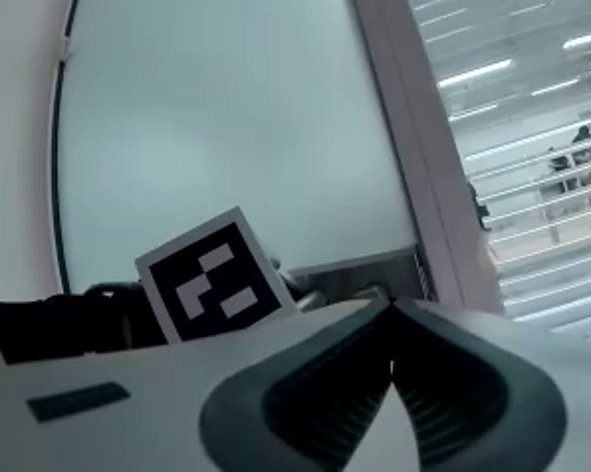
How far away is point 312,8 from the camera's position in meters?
0.337

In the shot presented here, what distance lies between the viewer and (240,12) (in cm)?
40.6

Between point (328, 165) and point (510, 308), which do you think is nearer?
point (510, 308)

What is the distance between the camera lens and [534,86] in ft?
0.672

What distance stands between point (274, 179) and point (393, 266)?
0.616 feet

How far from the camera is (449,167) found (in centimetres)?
25.5

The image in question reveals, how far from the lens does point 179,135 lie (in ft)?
1.621

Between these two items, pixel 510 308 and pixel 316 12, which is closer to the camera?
pixel 510 308

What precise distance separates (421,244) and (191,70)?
1.500 ft

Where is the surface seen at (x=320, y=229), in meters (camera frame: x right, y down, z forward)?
(0.029, -0.008, 0.372)

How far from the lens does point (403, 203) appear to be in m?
0.311

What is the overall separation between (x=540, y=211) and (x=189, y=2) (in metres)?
0.660

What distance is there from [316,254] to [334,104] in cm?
18.6

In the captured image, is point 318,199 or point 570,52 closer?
point 570,52

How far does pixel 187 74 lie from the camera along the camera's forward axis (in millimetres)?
477

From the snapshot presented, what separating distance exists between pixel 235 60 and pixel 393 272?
0.377 m

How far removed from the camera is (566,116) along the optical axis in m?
0.194

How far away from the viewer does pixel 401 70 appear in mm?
264

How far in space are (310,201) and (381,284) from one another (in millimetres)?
130

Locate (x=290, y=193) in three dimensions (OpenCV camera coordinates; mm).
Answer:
(-7, -53, 388)

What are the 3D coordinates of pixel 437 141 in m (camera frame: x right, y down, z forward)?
(0.135, -0.088, 0.257)
